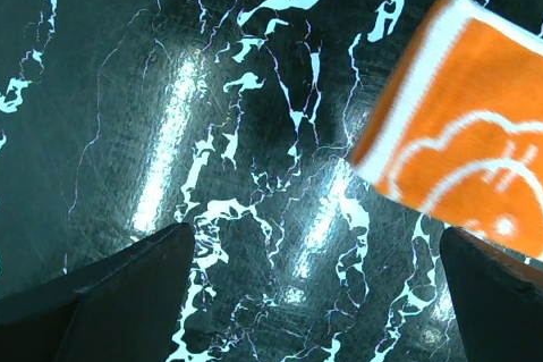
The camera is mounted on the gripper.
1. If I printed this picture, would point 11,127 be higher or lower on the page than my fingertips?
Higher.
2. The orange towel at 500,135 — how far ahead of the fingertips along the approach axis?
Approximately 0.109 m.
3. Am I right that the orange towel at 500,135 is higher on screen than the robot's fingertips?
Yes.
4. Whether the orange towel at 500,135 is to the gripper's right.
yes
